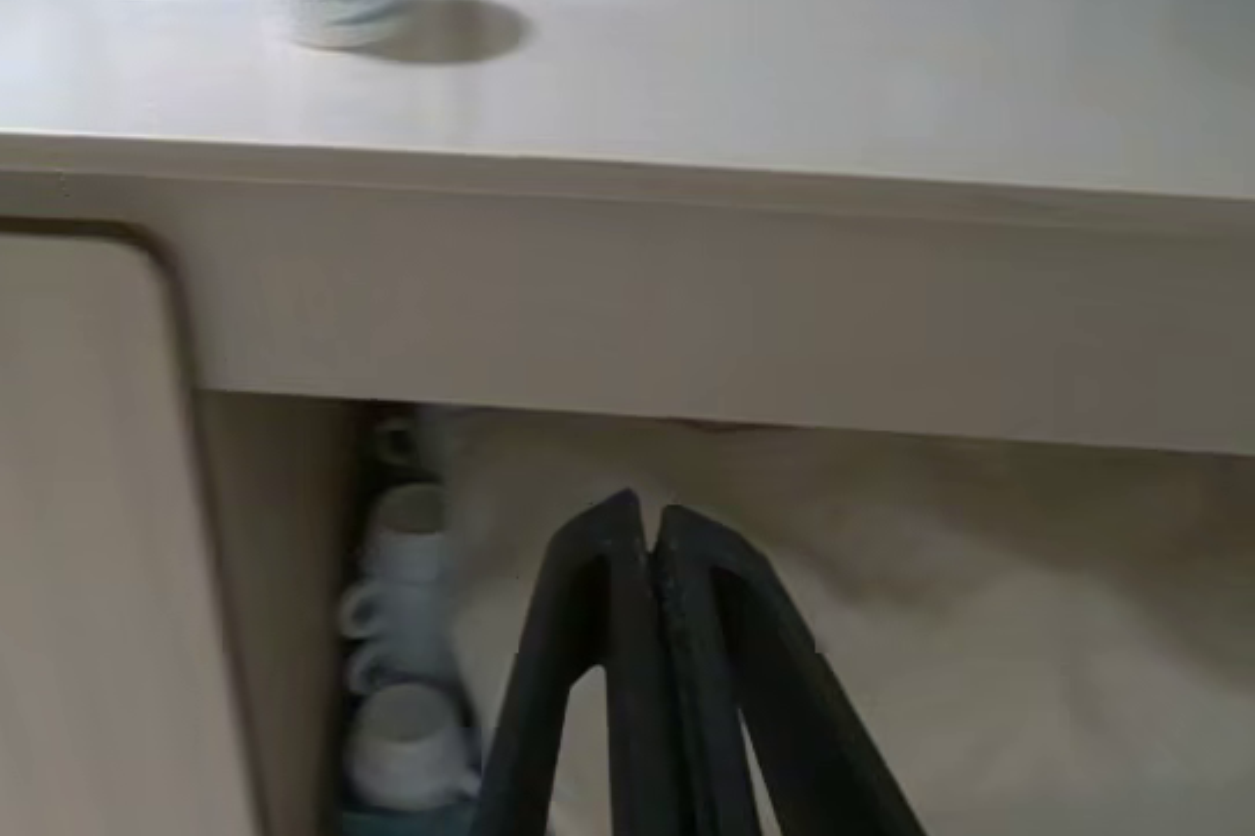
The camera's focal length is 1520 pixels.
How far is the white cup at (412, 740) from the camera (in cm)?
87.4
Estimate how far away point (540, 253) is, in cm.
52.7
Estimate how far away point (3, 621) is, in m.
0.661
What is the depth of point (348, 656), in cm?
91.0
